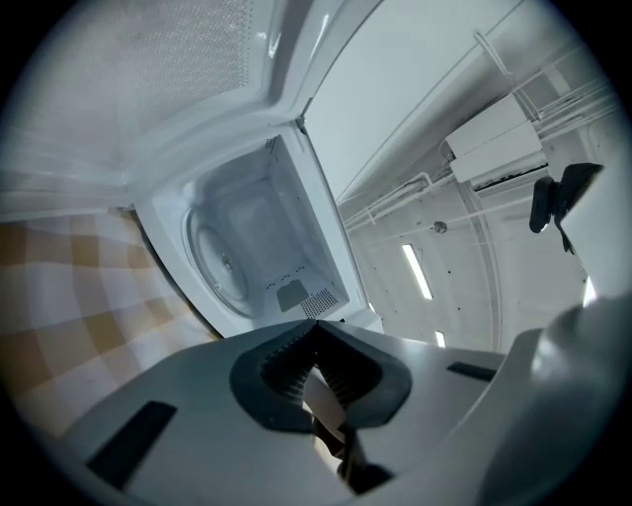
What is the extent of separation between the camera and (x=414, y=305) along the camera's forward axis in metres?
4.027

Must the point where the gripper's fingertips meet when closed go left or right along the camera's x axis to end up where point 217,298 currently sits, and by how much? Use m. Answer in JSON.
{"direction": "left", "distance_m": 0.145}

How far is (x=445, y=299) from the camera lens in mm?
2845

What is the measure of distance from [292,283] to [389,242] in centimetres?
410.7

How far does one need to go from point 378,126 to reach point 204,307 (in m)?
1.277

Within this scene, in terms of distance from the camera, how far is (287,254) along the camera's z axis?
46.2 centimetres

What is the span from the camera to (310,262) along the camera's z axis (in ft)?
1.468

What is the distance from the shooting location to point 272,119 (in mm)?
123

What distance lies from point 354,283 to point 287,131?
24.3 centimetres

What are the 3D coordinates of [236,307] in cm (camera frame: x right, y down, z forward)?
(-13.4, 9.6, 22.5)

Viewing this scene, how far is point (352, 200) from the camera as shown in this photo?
10.510 ft

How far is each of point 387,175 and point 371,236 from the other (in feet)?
7.745

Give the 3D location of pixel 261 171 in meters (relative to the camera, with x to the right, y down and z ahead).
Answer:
(-0.124, -0.181, 0.304)

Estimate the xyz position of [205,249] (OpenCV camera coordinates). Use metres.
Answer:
(-0.194, -0.002, 0.229)

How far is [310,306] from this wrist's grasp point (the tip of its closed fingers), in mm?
183

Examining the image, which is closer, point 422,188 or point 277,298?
point 277,298

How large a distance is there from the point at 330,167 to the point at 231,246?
1075 millimetres

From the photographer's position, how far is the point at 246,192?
0.381 m

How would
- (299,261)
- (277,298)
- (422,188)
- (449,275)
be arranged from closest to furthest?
(277,298) < (299,261) < (422,188) < (449,275)

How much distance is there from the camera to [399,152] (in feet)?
5.051

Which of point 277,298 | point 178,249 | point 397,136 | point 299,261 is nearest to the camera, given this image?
point 178,249

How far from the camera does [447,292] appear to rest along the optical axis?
2.730 meters

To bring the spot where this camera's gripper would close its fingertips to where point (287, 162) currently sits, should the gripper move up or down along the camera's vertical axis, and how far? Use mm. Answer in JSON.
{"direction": "up", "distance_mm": 174}

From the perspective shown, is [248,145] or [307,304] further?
[307,304]

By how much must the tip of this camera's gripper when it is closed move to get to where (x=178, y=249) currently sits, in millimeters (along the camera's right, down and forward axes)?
(-173, -55, 31)

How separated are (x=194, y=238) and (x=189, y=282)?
82 millimetres

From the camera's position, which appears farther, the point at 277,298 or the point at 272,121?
the point at 277,298
